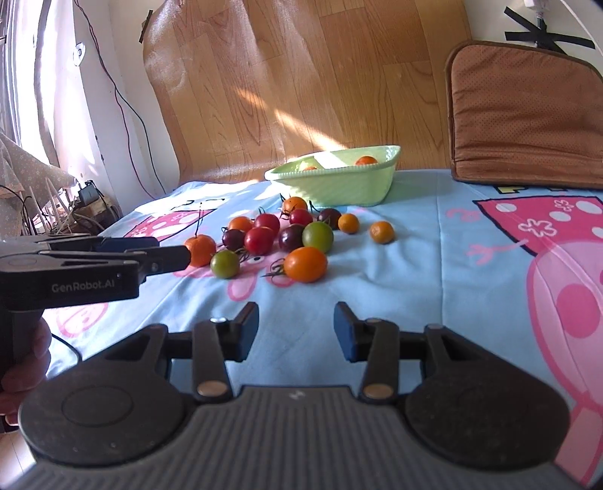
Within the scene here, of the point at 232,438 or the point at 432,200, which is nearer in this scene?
the point at 232,438

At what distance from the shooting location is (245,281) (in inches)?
8.96

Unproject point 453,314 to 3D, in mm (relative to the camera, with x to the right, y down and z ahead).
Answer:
(89, 40, 140)

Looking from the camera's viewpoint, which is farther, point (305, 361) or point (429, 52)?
point (429, 52)

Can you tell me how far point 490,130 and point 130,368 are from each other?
1.631 feet

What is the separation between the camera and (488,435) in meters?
0.036

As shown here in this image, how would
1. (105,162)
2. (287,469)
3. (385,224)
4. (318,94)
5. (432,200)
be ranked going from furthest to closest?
(105,162) > (318,94) > (432,200) > (385,224) > (287,469)

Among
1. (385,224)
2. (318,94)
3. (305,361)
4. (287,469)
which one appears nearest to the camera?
(287,469)

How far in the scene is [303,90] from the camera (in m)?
0.460

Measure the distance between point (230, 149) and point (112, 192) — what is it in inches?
14.37

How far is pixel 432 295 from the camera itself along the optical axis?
0.523ft

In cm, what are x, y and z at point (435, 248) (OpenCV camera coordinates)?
(10.8, 0.3, 20.3)

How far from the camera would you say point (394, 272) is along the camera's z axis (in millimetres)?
190

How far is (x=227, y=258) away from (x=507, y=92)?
1.509ft

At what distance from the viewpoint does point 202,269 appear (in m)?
0.262

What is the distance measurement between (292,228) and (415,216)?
12.3 centimetres

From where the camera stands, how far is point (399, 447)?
40 millimetres

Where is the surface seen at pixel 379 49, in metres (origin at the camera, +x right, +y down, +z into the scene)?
(0.133, -0.320, 0.366)

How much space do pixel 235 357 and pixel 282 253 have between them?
17.1 centimetres

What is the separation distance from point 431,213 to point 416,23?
0.327 m

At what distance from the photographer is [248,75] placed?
48.2 centimetres

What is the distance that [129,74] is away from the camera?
57.1cm

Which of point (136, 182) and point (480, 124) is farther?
point (136, 182)
